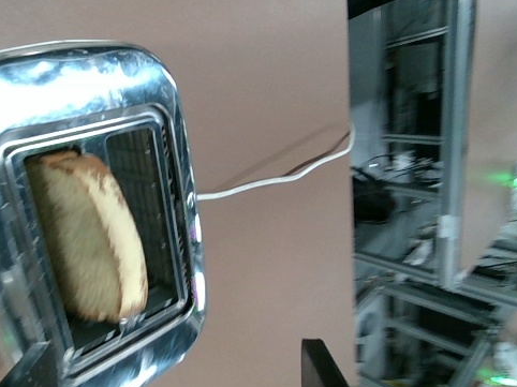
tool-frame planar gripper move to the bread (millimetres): 53 left, then 24 up
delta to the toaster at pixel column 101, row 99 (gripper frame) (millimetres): 52 left, then 108 up, then 99 forward
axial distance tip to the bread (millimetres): 76
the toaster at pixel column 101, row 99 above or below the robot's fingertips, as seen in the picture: above
